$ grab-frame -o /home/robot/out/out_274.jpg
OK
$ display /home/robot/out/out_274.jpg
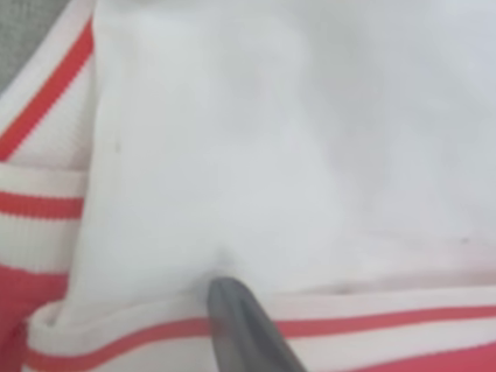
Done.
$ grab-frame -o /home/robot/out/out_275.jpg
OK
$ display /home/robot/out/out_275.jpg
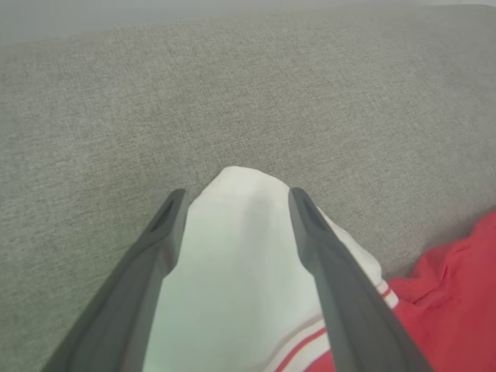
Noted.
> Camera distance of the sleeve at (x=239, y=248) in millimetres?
Approximately 147 millimeters
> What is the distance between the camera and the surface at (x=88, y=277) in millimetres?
Approximately 126 millimeters
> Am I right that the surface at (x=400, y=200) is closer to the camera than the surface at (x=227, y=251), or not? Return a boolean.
False
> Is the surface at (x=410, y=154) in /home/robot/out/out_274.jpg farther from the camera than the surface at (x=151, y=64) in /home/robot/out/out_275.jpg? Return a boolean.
False
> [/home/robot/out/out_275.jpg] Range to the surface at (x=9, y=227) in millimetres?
Approximately 123 millimeters
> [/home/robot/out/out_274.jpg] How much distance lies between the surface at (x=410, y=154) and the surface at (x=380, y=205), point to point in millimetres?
Approximately 12 millimeters
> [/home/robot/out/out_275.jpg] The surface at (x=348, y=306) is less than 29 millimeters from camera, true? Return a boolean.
False
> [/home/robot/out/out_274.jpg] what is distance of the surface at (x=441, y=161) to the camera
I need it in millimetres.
Approximately 138 millimeters
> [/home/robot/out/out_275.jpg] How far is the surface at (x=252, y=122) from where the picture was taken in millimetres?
Approximately 176 millimeters
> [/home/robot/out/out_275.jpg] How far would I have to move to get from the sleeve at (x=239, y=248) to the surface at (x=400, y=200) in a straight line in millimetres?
Approximately 129 millimeters
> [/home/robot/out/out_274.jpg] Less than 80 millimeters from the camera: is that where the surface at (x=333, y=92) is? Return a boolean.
False
